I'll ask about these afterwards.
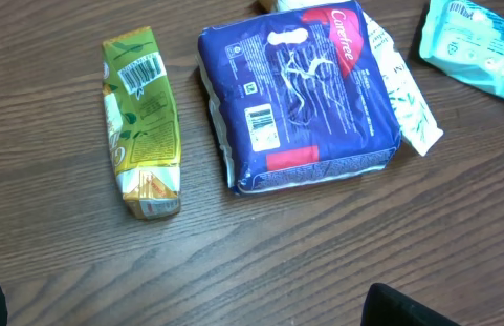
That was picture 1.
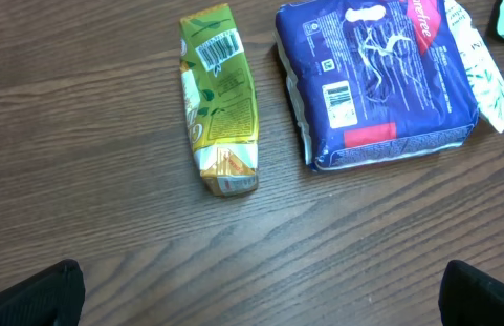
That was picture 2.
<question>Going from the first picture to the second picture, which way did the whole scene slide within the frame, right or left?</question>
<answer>Right.</answer>
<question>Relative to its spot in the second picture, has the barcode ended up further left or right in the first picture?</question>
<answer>Left.</answer>
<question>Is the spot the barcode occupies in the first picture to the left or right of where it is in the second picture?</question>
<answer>Left.</answer>
